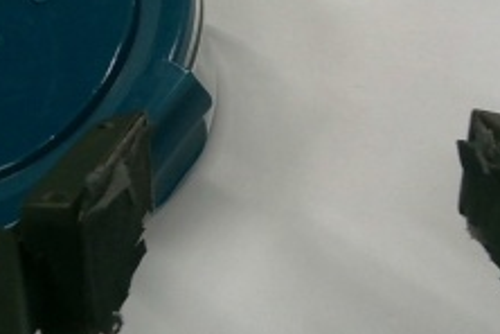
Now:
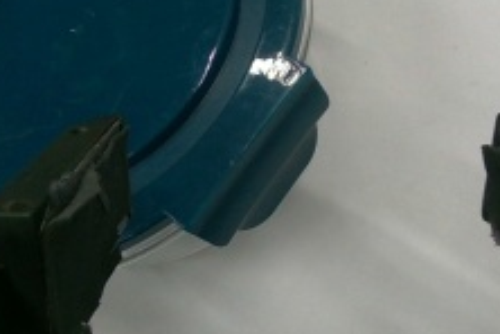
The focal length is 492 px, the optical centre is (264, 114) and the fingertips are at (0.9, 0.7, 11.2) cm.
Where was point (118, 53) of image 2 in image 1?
[32, 60]
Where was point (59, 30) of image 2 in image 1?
out of view
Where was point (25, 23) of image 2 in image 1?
out of view
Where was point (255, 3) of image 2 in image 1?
[152, 17]
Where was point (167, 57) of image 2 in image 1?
[74, 63]
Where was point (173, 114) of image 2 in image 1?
[76, 113]
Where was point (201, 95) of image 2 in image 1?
[101, 96]
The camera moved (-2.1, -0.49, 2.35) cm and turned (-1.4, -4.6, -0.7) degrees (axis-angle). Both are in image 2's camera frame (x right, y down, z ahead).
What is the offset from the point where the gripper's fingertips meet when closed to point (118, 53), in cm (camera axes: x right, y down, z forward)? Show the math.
Match in image 1: (32, 60)
Lens distortion: small
Without the rotation = (32, 60) rotated by (1.4, 4.6, 0.7) degrees = (79, 47)
Shift in x = 79 - 118 = -39 px
Pixels from centre = 79 - 264 = -185 px
Depth = (focal length * move right - pixels from centre * move ahead) / shift = (492 * (-2.1) - (-185) * 2.35) / (-39) = (-1033.2 - (-434.75)) / (-39) = -598.45 / (-39) = 15.3 cm
Right of the camera = (x - centre x) * depth / focal length = (118 - 264) * 15.3 / 492 = -4.5 cm
Down from the camera = (y - centre y) * depth / focal length = (53 - 114) * 15.3 / 492 = -1.9 cm
Offset = (right, down, depth) - fingertips = (-4.5, -1.9, 15.3) - (0.9, 0.7, 11.2) = (-5.4, -2.6, 4.1) cm
Is that point where the fingertips would close? no
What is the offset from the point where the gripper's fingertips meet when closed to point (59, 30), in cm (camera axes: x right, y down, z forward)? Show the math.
Match in image 1: out of view, so can't triangulate
Estimated depth ~ 16.1 cm
Right of the camera = (x - centre x) * depth / focal length = (59 - 264) * 16.1 / 492 = -6.7 cm
Down from the camera = (y - centre y) * depth / focal length = (30 - 114) * 16.1 / 492 = -2.7 cm
Offset = (right, down, depth) - fingertips = (-6.7, -2.7, 16.1) - (0.9, 0.7, 11.2) = (-7.6, -3.4, 4.9) cm
Is that point where the fingertips would close? no
